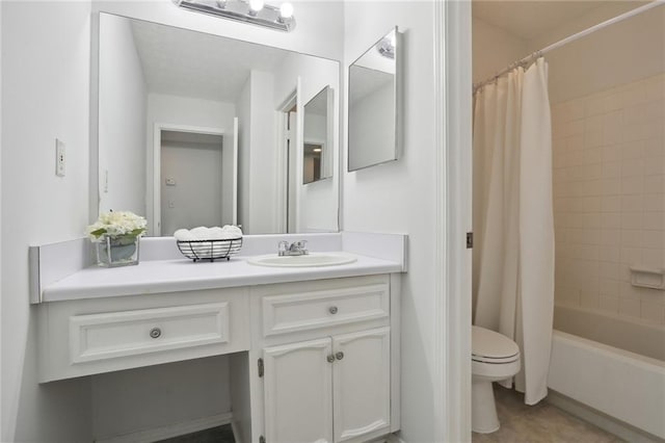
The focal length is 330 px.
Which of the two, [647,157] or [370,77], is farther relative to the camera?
[647,157]

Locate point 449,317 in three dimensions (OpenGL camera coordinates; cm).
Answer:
(43, -35, -122)

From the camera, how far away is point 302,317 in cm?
122

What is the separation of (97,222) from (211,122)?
694 millimetres

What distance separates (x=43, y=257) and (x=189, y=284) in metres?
0.37

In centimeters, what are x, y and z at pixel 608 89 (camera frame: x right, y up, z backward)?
(183, 87, -221)

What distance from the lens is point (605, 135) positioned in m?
2.21

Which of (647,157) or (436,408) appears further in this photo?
(647,157)

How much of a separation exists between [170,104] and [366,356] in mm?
1456

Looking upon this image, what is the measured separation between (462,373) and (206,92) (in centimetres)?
170

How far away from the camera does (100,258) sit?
4.18ft

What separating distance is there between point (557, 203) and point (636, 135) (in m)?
0.61

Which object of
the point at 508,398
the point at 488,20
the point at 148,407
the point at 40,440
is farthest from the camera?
the point at 488,20

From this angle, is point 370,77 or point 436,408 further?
point 370,77

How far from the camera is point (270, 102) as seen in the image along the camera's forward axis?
179 cm

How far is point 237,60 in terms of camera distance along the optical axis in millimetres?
1725

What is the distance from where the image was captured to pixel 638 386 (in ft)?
4.79

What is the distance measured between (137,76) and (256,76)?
0.56 metres

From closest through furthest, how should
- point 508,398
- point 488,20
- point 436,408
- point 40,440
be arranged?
point 40,440 → point 436,408 → point 508,398 → point 488,20

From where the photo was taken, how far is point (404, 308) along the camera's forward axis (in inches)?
55.8

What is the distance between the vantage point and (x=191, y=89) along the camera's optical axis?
1.63m

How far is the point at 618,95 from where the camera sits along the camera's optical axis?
7.08ft

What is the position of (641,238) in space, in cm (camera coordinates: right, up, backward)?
(191, -11, -205)
